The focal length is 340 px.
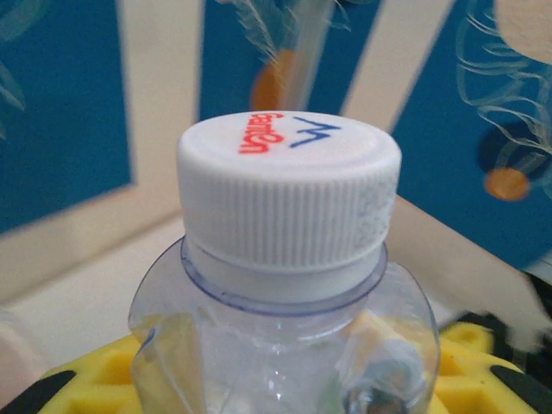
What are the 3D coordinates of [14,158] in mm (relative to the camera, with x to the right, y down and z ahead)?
(-319, -59, 408)

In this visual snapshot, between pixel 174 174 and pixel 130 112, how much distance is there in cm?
16.9

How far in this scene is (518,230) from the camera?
0.60 meters

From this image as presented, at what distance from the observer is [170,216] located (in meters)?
0.71

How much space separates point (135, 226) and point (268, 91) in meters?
0.39

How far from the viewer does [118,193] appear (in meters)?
0.56

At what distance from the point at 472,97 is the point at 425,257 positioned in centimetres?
34.5

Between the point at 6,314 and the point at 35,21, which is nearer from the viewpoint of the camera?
the point at 35,21

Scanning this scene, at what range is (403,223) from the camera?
74.7 centimetres

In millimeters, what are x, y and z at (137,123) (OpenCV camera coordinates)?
(-212, -126, 516)

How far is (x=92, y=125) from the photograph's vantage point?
0.46m

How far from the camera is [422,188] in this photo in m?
0.69

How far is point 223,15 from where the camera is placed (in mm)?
524

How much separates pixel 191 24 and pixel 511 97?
50.6cm

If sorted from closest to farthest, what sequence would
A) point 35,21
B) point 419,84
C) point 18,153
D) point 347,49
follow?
1. point 35,21
2. point 18,153
3. point 419,84
4. point 347,49

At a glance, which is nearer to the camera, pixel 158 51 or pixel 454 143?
pixel 158 51

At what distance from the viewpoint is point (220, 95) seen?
24.36 inches
